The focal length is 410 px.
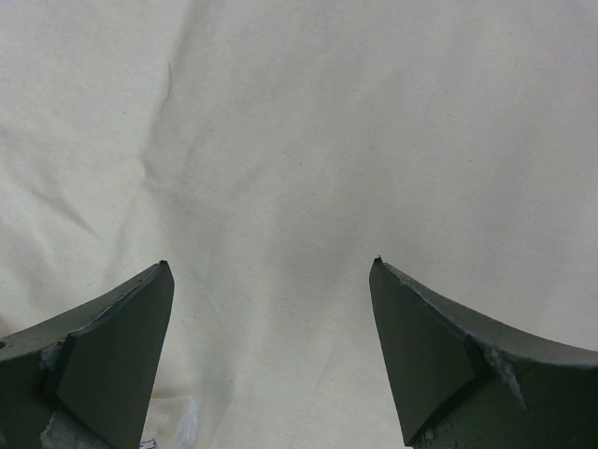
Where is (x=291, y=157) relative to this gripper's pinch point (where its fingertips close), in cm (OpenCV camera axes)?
(0.6, -5.4, 7.5)

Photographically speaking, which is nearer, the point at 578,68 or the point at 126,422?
the point at 126,422

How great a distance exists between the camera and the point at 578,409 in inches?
2.10

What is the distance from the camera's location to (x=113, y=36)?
0.697 ft

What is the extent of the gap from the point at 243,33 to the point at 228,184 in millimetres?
83

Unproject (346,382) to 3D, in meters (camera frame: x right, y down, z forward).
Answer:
(0.027, 0.091, 0.234)

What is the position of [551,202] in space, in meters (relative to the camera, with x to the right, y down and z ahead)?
(0.143, -0.012, 0.236)

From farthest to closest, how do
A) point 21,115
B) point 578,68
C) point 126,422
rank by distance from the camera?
point 578,68
point 21,115
point 126,422

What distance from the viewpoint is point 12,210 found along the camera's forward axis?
8.40 inches

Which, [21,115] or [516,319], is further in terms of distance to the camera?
[516,319]

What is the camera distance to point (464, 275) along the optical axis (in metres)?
0.235

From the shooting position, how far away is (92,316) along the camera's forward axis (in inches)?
3.54

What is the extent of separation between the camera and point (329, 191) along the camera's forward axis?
0.226 m

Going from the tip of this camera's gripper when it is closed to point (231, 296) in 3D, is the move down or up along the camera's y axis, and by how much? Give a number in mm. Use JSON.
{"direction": "down", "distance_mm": 23}

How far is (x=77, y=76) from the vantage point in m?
0.212

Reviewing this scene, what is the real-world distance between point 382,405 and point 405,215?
0.110 m

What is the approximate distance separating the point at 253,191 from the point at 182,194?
0.039 m

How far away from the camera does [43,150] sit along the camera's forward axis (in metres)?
0.213

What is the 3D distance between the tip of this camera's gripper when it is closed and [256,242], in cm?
7.7

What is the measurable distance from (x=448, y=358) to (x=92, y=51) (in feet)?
0.743

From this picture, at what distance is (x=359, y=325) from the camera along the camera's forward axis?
0.762ft

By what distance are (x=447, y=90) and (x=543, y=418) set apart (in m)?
0.204

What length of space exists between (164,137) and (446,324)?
0.180 m

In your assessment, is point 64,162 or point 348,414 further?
point 348,414

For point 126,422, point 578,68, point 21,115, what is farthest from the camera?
point 578,68

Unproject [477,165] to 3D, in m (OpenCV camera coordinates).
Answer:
(0.100, -0.033, 0.232)

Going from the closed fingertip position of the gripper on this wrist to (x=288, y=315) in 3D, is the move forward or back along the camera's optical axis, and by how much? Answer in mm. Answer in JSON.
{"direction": "forward", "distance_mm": 80}
